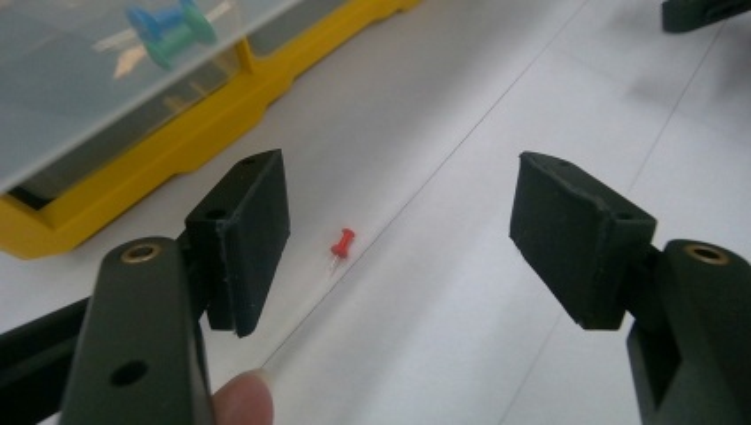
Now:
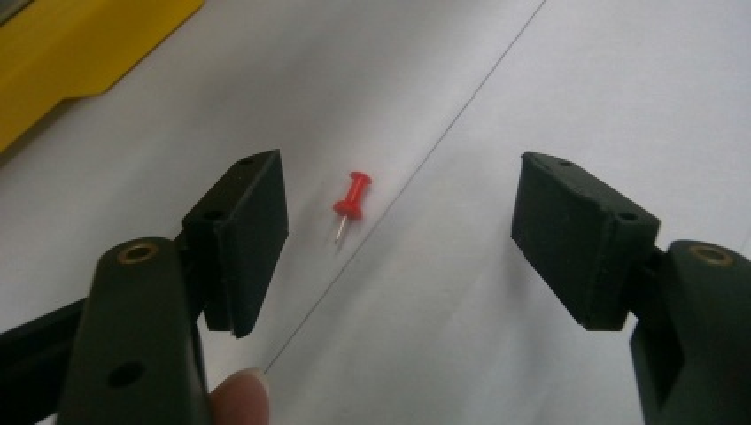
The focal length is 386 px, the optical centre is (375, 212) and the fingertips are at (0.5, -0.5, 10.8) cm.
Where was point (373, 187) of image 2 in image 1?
[355, 238]
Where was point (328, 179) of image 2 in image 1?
[327, 233]
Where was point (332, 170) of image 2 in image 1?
[329, 227]
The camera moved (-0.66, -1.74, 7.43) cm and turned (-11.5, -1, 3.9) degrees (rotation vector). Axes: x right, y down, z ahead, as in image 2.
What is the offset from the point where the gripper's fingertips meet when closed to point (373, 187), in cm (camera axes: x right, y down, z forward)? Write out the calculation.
In image 1: (355, 238)
Lens distortion: small
Without the rotation = (355, 238) rotated by (11.5, 1, -3.9) degrees = (361, 161)
Disparity in y = 161 - 187 = -26 px
Pixels from centre = 161 - 212 = -51 px
Depth = (focal length * move down - pixels from centre * move ahead) / disparity = (386 * (-1.74) - (-51) * 7.43) / (-26) = (-671.64 - (-378.93)) / (-26) = -292.71 / (-26) = 11.3 cm
Right of the camera = (x - centre x) * depth / focal length = (373 - 375) * 11.3 / 386 = -0.1 cm
Down from the camera = (y - centre y) * depth / focal length = (187 - 212) * 11.3 / 386 = -0.7 cm
From the fingertips = (right, down, depth) - fingertips = (-0.1, -0.7, 11.3) - (0.5, -0.5, 10.8) = (-0.6, -0.2, 0.5) cm
Would the fingertips close on that exact spot? maybe
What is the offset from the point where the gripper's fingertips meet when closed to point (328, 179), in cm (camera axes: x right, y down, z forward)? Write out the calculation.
In image 1: (327, 233)
Lens distortion: small
Without the rotation = (327, 233) rotated by (11.5, 1, -3.9) degrees = (332, 158)
Disparity in y = 158 - 179 = -21 px
Pixels from centre = 158 - 212 = -54 px
Depth = (focal length * move down - pixels from centre * move ahead) / disparity = (386 * (-1.74) - (-54) * 7.43) / (-21) = (-671.64 - (-401.22)) / (-21) = -270.42 / (-21) = 12.9 cm
Right of the camera = (x - centre x) * depth / focal length = (328 - 375) * 12.9 / 386 = -1.6 cm
Down from the camera = (y - centre y) * depth / focal length = (179 - 212) * 12.9 / 386 = -1.1 cm
From the fingertips = (right, down, depth) - fingertips = (-1.6, -1.1, 12.9) - (0.5, -0.5, 10.8) = (-2.1, -0.6, 2.1) cm
Would the fingertips close on that exact spot? no
